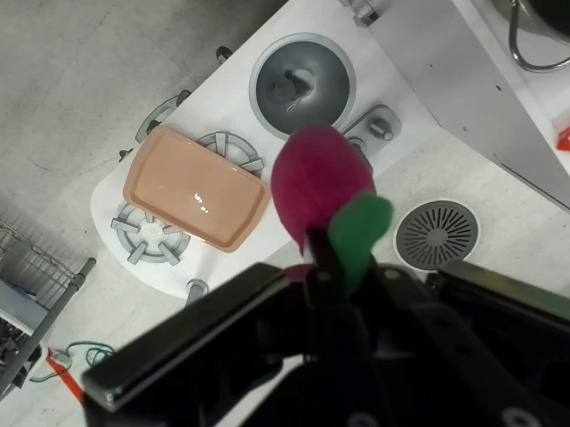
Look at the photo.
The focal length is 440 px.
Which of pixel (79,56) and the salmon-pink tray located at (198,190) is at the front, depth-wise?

the salmon-pink tray located at (198,190)

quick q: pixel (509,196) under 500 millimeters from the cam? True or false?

false

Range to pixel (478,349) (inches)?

approximately 3.5 inches

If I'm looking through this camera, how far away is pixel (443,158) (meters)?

approximately 1.147 meters

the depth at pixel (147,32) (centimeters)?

approximately 104.7 centimeters

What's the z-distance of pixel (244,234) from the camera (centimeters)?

approximately 73.5 centimeters

